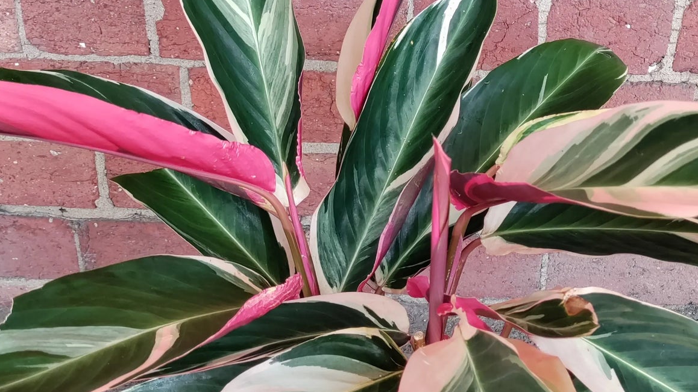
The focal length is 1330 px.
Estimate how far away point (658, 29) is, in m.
1.133
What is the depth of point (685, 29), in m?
1.132
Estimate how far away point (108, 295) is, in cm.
77.1
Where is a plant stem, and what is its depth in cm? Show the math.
Location: (301, 244)
Edges: (285, 174), (311, 295)
Size in the image = √((311 − 285)² + (295 − 174)²) = 124 px
Actual size ≈ 7.9 cm
Distance from the camera = focal length × actual size / size in the image = 1330 × 7.9 / 124 = 84.7 cm
